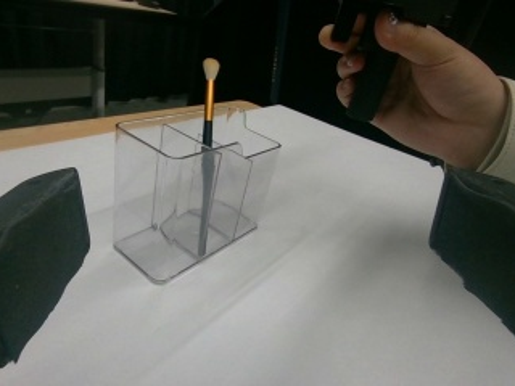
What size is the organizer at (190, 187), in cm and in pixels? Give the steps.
Real span ≈ 12.8 cm
Opposite edges: (194, 263), (198, 109)
Span in pixels = √((198 - 194)² + (263 - 109)²) = 154 px
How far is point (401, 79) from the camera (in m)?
0.29
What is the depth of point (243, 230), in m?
0.32
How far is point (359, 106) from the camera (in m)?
0.29
